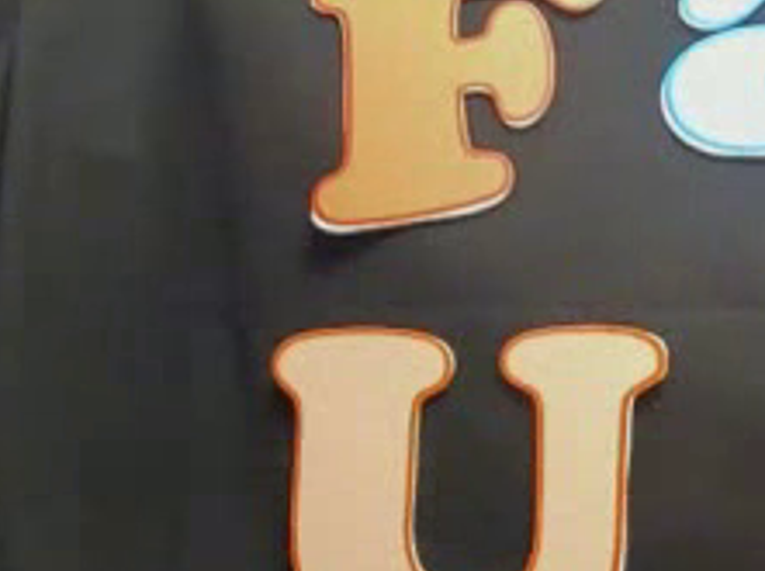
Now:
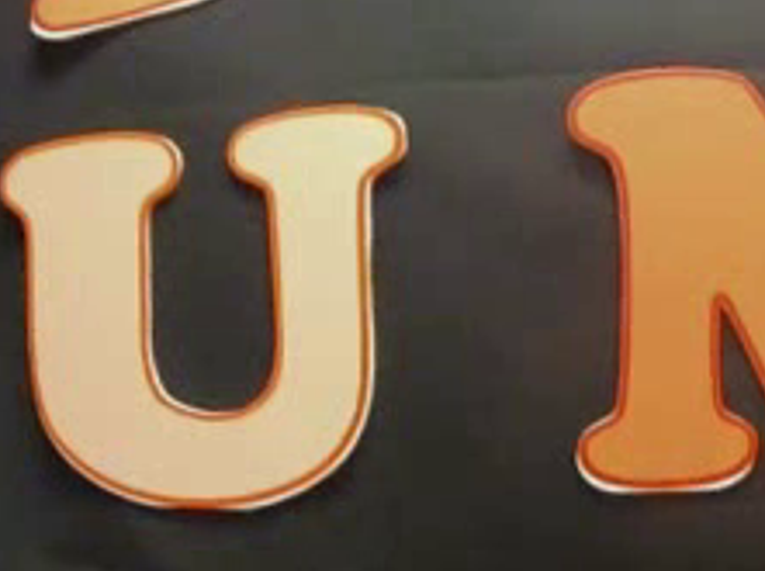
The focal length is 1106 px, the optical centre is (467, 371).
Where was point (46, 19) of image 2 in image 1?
[326, 211]
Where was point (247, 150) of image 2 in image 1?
[519, 359]
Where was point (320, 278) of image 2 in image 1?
[580, 482]
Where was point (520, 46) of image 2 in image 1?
out of view
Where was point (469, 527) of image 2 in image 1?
out of view
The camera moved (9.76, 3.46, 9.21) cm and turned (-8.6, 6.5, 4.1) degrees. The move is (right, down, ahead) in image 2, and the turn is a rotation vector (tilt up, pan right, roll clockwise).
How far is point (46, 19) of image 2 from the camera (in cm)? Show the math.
In image 1: (326, 211)
Lens distortion: too large to triangulate
Depth by eye ~ 87.4 cm
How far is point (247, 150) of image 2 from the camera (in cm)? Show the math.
In image 1: (519, 359)
Lens distortion: too large to triangulate
Depth by eye ~ 81.4 cm
